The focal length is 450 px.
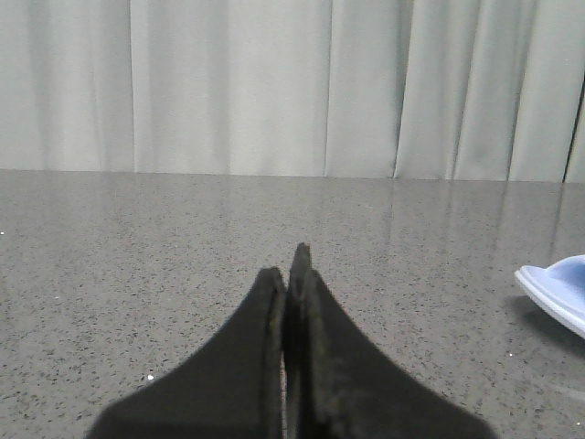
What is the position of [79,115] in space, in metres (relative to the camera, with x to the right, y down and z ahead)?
(-0.341, -0.133, 0.719)

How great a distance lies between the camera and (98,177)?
2.356ft

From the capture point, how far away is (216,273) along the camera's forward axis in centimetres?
39.6

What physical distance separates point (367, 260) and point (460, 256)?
3.74 inches

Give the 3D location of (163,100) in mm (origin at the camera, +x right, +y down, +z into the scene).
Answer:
(-207, -157, 714)

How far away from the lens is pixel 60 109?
71.6 cm

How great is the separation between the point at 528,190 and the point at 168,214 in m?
0.552

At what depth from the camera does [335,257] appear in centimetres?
43.8

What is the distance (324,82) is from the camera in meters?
0.707

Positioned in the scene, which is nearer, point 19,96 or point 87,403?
point 87,403

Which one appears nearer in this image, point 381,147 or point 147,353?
point 147,353

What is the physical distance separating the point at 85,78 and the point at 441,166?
0.589 metres

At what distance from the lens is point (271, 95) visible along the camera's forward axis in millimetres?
716

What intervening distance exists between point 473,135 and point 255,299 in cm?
72.3

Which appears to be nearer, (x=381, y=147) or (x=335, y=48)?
(x=335, y=48)

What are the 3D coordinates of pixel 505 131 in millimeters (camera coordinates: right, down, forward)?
(352, -113, 752)

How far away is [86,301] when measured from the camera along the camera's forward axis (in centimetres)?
34.6

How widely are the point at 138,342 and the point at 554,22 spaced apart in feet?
2.424

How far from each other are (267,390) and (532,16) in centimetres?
80.5

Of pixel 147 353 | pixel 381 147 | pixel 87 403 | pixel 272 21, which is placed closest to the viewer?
pixel 87 403

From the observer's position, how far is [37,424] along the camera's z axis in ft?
0.744

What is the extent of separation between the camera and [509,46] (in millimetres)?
710

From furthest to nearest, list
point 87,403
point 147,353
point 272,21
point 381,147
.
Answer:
point 381,147, point 272,21, point 147,353, point 87,403
